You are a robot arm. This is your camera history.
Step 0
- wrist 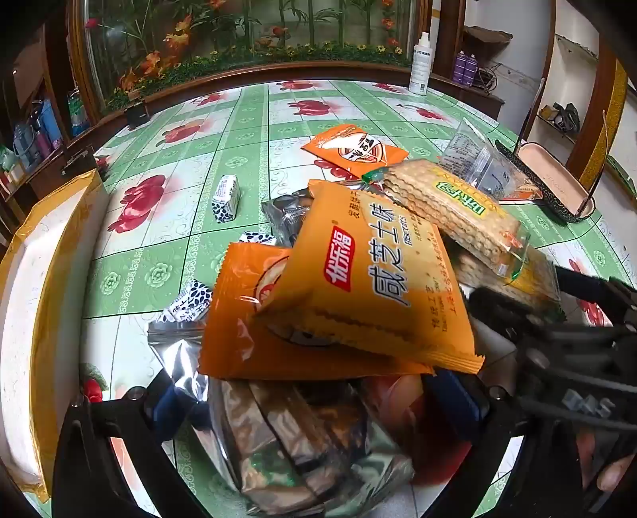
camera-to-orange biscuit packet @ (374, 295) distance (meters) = 0.081
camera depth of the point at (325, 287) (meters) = 0.077
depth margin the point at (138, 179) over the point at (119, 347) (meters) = 0.112
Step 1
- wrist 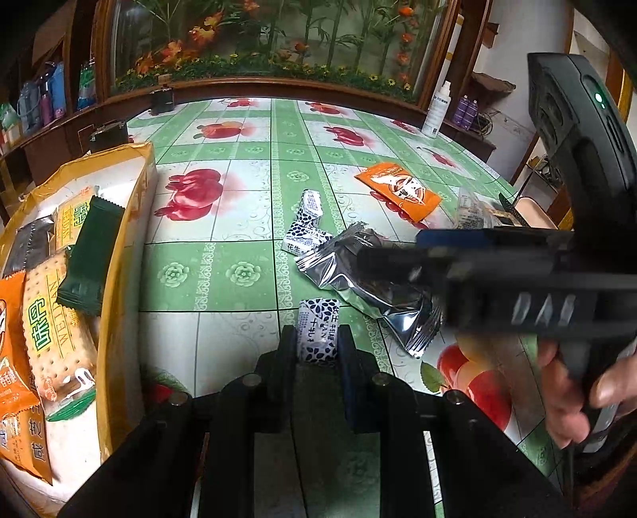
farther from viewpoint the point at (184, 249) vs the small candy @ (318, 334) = point at (184, 249)
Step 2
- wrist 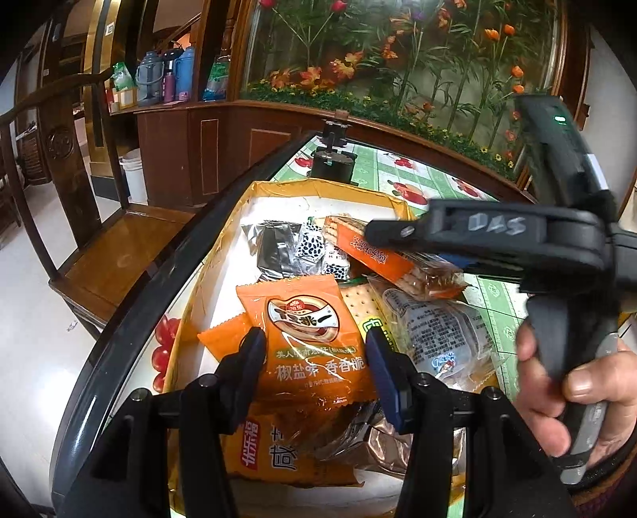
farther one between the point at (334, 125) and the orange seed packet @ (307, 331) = point at (334, 125)
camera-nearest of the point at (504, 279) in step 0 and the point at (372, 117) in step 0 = point at (504, 279) in step 0
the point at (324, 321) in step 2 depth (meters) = 0.125
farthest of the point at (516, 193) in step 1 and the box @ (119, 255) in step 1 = point at (516, 193) in step 1
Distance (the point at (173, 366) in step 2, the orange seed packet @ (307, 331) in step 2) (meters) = 0.073
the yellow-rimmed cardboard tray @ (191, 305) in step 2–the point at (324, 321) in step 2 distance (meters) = 0.079
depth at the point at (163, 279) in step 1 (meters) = 0.139
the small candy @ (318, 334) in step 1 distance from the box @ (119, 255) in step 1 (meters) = 0.106
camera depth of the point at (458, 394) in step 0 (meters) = 0.068
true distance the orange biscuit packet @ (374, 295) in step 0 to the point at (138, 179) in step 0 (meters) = 0.295
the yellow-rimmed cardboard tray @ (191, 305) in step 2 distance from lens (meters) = 0.131
